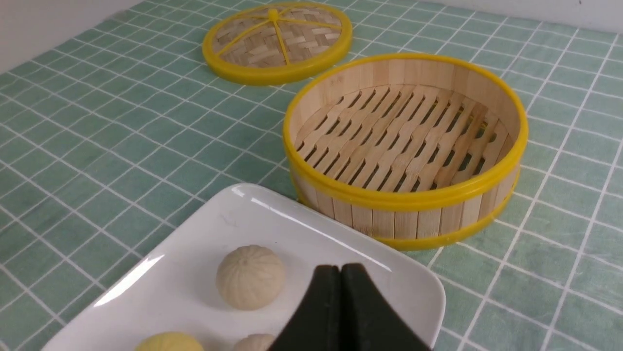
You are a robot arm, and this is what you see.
In this picture, how far from the camera is the cream bun?
13.0 inches.
The cream bun — how wide is it in reality?
2.0 inches.
